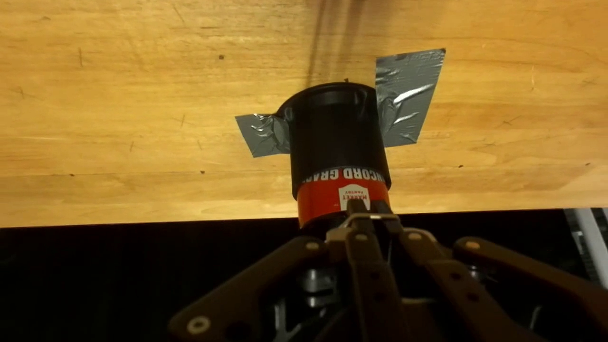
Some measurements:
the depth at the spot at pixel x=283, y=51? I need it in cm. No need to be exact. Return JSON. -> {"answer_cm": 24}
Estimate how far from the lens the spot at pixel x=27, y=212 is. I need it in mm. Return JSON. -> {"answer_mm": 445}
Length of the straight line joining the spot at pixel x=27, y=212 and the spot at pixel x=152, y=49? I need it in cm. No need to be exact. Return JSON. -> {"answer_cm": 36}
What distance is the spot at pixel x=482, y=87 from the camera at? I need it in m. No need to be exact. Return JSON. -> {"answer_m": 0.28}
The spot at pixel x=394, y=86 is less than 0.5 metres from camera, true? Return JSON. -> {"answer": true}
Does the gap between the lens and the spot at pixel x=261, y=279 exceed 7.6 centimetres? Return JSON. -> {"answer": true}
